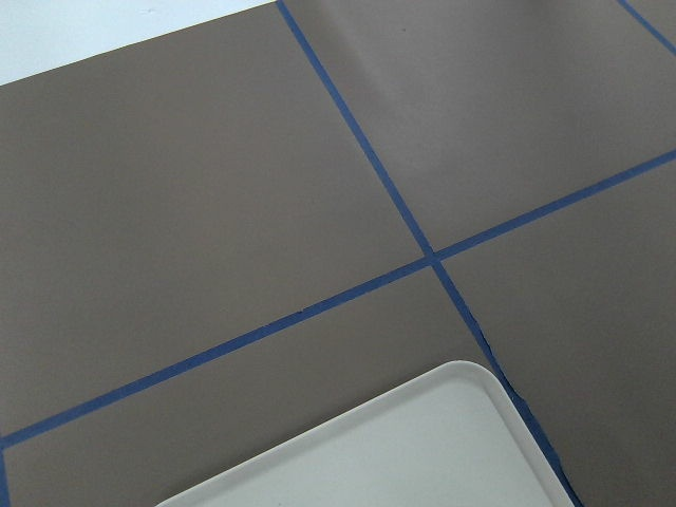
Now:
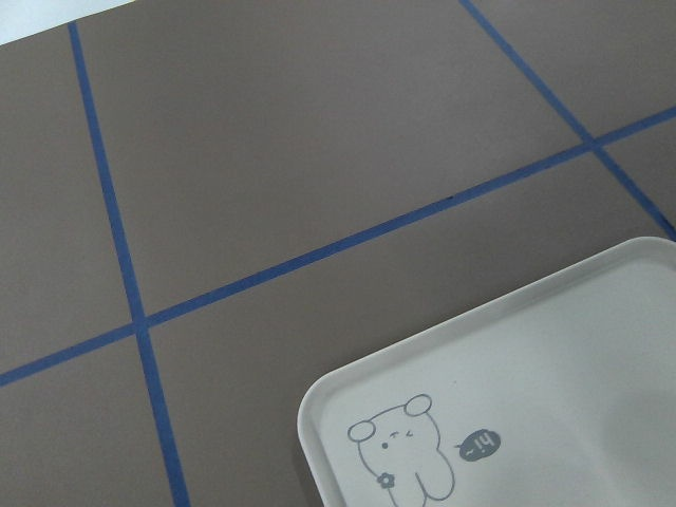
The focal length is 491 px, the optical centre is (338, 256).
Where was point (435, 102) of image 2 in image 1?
[294, 210]
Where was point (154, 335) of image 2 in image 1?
[9, 457]
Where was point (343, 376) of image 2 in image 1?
[179, 501]
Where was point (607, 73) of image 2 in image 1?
[454, 182]
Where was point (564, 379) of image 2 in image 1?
[376, 500]
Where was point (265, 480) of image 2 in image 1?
out of view
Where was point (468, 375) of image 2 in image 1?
[292, 497]
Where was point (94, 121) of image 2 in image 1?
out of view
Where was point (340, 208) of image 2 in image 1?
[194, 323]
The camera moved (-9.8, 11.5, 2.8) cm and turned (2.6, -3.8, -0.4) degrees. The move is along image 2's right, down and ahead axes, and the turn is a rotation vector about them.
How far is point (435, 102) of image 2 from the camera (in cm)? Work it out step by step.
In image 1: (294, 210)
Lens distortion: small
With the camera's turn undone = (294, 210) rotated by (-2.6, 3.8, 0.4) degrees = (327, 232)
Shift in y = 232 − 102 = 130 px
Pixels from centre = 232 − 256 = -24 px
Depth = (focal length × move down − pixels from centre × move ahead) ÷ shift = (491 × 11.5 − (-24) × 2.8) ÷ 130 = (5646.5 − (-67.2)) ÷ 130 = 5713.7 ÷ 130 = 44.0 cm
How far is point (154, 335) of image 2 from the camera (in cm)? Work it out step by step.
In image 1: (9, 457)
Lens distortion: small
With the camera's turn undone = (9, 457) rotated by (-2.6, 3.8, 0.4) degrees = (47, 472)
Shift in y = 472 − 335 = 137 px
Pixels from centre = 472 − 256 = 216 px
Depth = (focal length × move down − pixels from centre × move ahead) ÷ shift = (491 × 11.5 − 216 × 2.8) ÷ 137 = (5646.5 − 604.8) ÷ 137 = 5041.7 ÷ 137 = 36.8 cm
